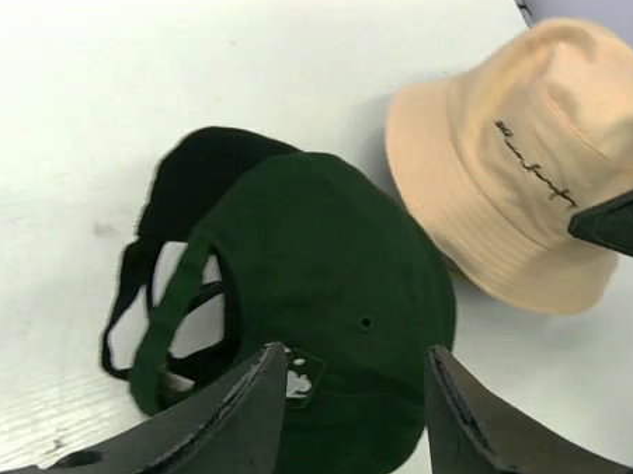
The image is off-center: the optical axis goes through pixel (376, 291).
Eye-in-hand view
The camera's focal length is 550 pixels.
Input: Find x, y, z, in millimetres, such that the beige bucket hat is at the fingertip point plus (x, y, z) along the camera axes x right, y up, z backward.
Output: [104, 130, -286]
